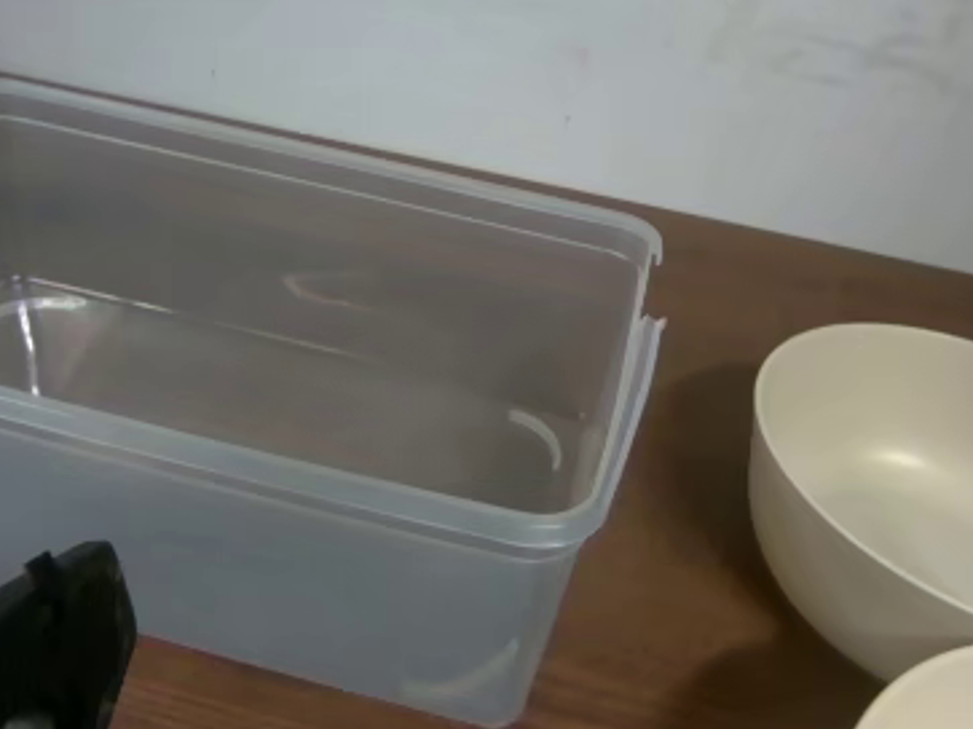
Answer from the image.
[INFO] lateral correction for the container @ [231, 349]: left
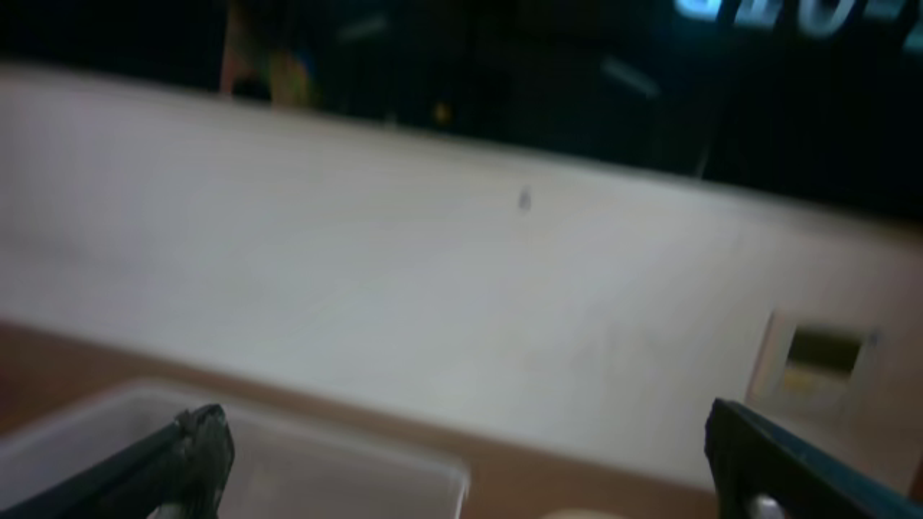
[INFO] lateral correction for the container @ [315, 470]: left
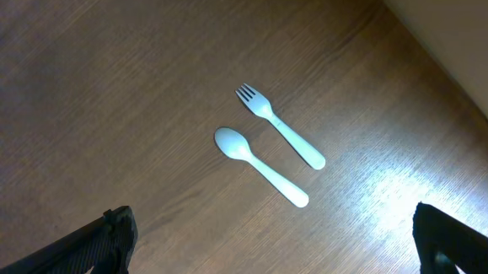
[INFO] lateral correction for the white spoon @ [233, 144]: left
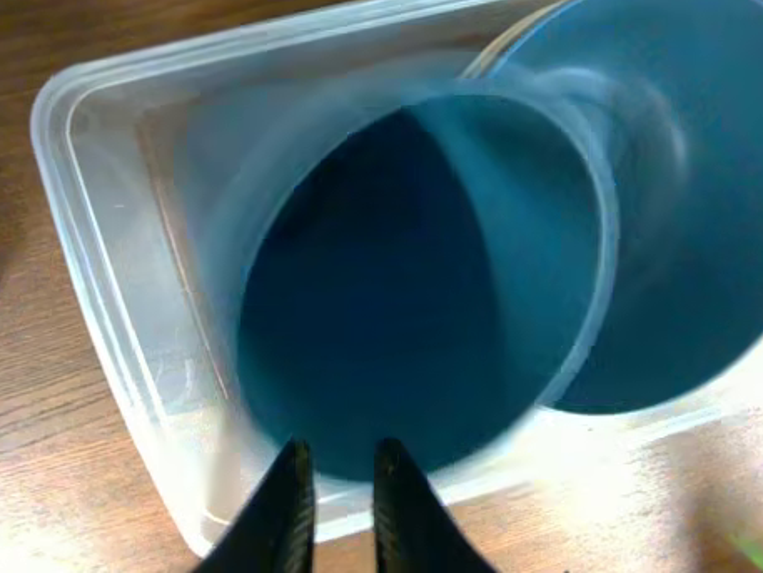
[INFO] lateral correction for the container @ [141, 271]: left
